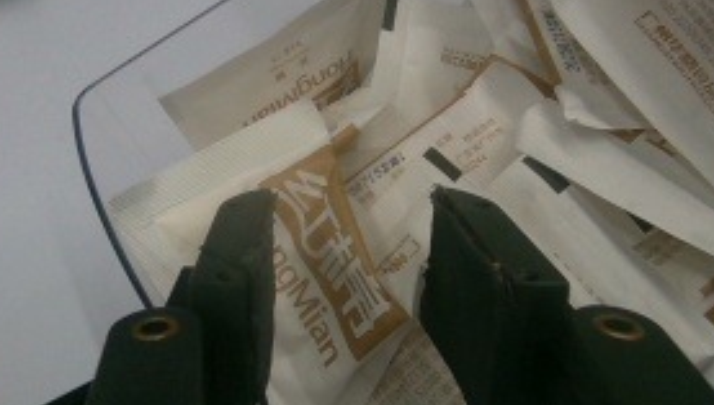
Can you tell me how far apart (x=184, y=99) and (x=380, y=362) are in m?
0.08

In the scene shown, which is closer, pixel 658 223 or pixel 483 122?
pixel 658 223

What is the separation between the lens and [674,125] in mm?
111

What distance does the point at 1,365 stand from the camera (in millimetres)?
143

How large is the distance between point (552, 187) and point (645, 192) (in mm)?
16

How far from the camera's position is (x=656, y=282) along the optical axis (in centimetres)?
11.0

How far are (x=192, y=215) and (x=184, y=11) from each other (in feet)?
0.53

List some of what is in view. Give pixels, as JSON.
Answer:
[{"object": "clear tray", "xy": [91, 161]}]

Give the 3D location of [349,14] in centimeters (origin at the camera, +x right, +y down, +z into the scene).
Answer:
(-0.2, -4.9, 14.7)

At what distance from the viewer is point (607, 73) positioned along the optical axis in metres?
0.11

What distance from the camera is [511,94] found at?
127mm

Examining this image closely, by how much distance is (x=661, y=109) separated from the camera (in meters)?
0.11

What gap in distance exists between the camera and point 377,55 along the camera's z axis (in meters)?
0.14

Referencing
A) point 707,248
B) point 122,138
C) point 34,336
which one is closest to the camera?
point 707,248

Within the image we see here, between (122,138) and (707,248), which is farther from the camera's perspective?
(122,138)

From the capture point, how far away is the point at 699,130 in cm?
11.1

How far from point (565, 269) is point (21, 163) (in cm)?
17.1

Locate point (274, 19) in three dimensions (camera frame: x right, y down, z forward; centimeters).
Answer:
(-2.0, -4.5, 13.6)
